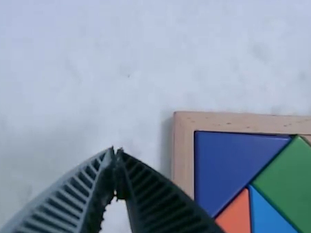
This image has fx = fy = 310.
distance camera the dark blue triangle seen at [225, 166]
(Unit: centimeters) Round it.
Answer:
Maybe 14 centimeters.
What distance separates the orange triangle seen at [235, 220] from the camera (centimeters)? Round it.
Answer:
Close to 14 centimeters.
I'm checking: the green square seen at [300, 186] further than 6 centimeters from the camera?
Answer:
Yes.
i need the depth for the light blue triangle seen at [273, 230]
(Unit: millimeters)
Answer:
Close to 137 millimeters.
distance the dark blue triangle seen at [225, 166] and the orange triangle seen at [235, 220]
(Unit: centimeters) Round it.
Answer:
Looks like 2 centimeters.
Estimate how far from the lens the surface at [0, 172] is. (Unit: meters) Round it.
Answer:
I'd say 0.14 meters.
